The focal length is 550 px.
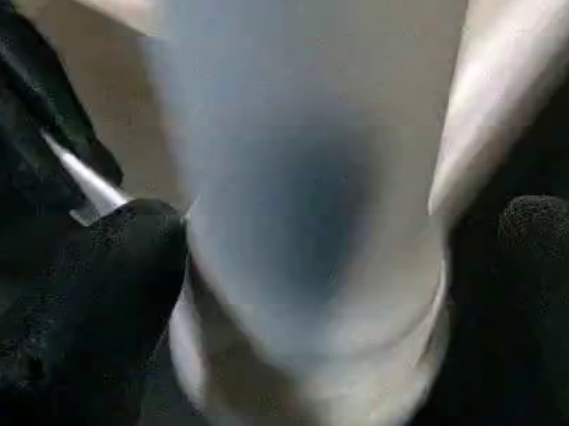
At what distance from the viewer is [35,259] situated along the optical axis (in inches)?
8.63

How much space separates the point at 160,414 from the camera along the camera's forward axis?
18.1 centimetres

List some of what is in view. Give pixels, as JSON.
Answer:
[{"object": "leg", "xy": [304, 115]}]

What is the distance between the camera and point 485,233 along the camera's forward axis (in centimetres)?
22.2

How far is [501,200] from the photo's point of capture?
0.231 m
